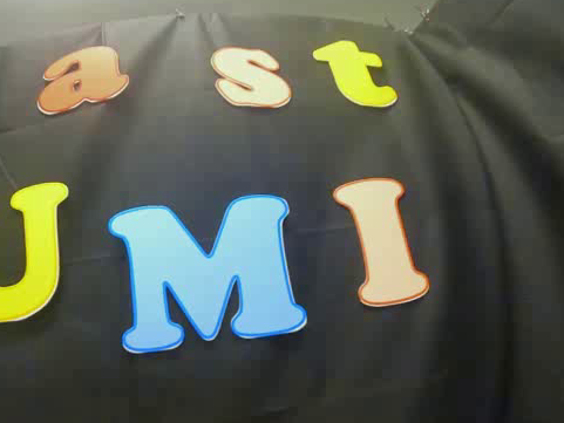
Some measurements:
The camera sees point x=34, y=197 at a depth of 66.2 cm.
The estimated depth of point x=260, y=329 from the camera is 67.0 cm.
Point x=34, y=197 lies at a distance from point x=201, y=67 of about 51.3 cm.
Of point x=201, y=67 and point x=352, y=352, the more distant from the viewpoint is point x=201, y=67.
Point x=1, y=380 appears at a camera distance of 51.6 cm.
